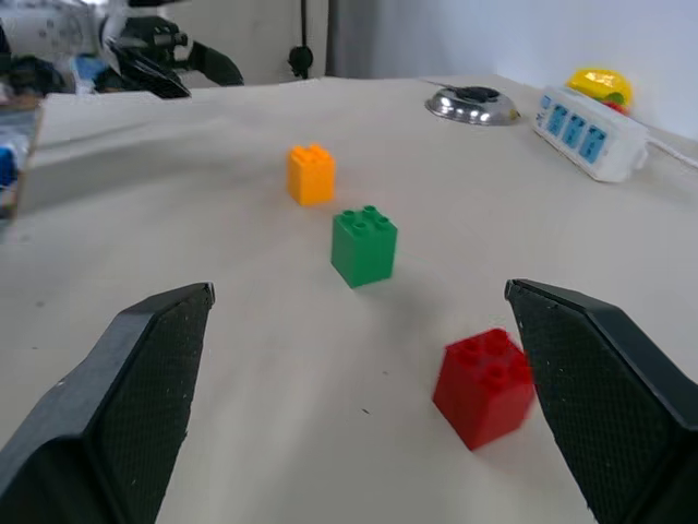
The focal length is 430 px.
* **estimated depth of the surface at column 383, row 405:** 210 mm
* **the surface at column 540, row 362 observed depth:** 90 mm
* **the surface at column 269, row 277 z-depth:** 288 mm
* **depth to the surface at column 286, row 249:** 317 mm
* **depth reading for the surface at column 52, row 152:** 444 mm
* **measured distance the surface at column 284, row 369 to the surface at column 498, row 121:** 521 mm
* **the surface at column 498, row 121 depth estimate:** 606 mm
